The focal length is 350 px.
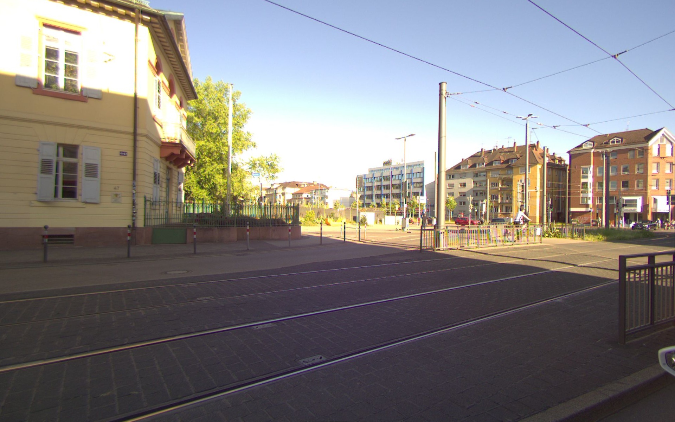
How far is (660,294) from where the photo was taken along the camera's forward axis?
441cm

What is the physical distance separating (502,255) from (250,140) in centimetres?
5625

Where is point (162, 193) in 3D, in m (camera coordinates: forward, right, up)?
(17.55, -9.00, 0.96)

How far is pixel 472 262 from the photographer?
32.4ft

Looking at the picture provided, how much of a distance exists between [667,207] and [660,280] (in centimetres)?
9179

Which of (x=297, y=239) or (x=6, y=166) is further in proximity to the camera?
(x=297, y=239)

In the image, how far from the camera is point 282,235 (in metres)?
17.9

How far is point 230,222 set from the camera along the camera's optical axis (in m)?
16.0

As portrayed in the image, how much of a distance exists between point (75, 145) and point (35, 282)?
8.14 m

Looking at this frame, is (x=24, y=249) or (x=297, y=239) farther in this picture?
(x=297, y=239)

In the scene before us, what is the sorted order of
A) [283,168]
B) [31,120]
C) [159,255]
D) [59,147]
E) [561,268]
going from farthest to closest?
1. [283,168]
2. [59,147]
3. [31,120]
4. [159,255]
5. [561,268]

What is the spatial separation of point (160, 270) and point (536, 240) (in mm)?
17169

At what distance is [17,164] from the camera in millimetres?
11927

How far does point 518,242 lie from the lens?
1633cm

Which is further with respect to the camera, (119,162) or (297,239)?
(297,239)

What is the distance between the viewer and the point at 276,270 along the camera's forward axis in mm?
8096

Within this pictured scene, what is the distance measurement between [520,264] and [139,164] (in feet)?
46.2

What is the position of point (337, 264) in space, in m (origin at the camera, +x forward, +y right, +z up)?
(9.12, -0.08, -1.30)

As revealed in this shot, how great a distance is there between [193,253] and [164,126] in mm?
8883

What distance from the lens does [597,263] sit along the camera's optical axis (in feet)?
32.6

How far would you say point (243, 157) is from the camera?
193 ft

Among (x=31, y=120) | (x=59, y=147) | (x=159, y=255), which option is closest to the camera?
(x=159, y=255)

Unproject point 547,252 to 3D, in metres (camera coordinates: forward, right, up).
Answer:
(12.93, 7.74, -1.39)
